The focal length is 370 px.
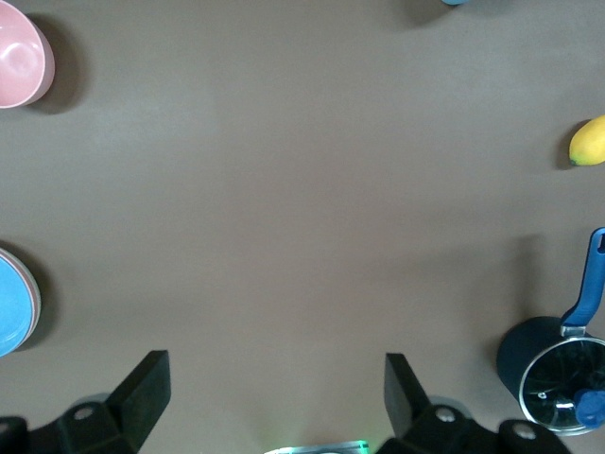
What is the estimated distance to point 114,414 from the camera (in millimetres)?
112

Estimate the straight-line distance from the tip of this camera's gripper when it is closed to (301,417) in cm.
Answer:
57.3

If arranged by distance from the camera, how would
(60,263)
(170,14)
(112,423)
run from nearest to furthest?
(112,423)
(170,14)
(60,263)

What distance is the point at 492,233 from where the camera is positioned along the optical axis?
58.6cm

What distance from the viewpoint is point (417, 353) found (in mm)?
634

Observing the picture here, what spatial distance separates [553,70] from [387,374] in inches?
23.08

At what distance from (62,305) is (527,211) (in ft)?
2.562

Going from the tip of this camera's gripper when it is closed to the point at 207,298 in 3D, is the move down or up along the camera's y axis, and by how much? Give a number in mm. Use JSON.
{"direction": "down", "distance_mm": 57}

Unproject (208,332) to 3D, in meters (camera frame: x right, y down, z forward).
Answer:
(-0.164, 0.177, 0.622)

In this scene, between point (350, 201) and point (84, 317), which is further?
point (84, 317)

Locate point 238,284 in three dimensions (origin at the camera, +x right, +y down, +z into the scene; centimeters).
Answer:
(-10.9, 9.2, 60.2)

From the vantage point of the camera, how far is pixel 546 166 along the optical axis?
0.563 m

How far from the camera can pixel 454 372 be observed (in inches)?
25.31

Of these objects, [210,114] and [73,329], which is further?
[73,329]

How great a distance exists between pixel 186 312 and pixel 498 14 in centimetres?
65.8

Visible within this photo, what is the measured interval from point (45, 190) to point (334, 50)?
492 millimetres

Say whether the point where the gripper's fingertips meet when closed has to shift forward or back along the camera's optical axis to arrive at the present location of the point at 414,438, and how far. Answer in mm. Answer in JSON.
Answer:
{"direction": "back", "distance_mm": 70}

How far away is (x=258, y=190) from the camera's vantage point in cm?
56.8

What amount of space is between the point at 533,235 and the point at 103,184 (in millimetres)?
689

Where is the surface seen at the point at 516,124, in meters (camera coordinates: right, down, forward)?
(0.320, -0.157, 0.548)

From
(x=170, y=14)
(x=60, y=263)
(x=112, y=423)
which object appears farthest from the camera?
(x=60, y=263)

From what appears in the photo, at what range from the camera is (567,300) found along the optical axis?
2.013 ft

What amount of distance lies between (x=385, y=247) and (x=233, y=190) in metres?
0.258

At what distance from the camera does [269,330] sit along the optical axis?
0.622 meters

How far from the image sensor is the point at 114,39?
20.46 inches

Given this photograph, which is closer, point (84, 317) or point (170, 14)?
point (170, 14)

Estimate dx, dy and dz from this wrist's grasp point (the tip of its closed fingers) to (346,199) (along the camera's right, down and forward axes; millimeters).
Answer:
(76, -106, 409)
